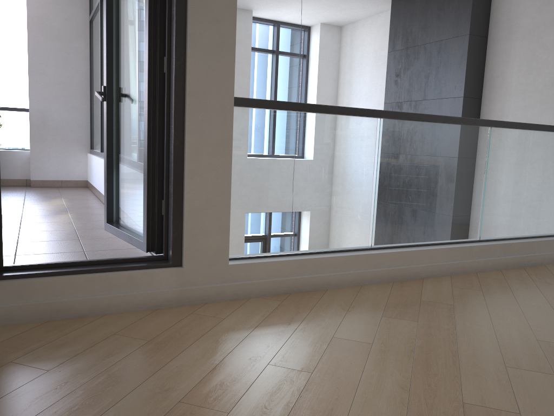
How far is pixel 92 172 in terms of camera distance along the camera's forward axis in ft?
21.3

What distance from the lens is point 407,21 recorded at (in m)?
6.67

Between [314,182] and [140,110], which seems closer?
[140,110]

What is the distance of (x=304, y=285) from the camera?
2.83m

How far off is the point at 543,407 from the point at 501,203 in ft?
7.41

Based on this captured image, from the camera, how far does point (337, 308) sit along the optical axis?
258 centimetres

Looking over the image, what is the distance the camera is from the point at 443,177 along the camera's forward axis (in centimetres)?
335

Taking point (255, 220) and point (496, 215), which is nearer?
point (255, 220)

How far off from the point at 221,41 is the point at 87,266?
4.27ft

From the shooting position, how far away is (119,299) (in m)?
2.36

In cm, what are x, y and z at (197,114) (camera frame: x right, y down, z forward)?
(-40, -47, 242)

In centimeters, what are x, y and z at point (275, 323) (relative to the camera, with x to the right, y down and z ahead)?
(-1, 56, 233)

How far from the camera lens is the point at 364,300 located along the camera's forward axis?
2.73 m

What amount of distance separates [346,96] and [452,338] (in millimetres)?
6854

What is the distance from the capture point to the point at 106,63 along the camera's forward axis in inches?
118

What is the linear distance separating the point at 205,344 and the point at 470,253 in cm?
221

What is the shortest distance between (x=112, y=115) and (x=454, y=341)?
93.8 inches

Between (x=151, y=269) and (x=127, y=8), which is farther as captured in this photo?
(x=127, y=8)

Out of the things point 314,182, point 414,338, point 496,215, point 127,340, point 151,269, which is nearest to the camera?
point 127,340

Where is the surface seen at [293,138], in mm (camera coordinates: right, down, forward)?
(96, -403, 2781)

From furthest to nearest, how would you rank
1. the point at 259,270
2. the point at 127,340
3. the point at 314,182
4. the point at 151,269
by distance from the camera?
the point at 314,182 > the point at 259,270 > the point at 151,269 > the point at 127,340

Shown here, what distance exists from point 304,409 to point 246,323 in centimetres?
77

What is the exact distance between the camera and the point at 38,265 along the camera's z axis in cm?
229
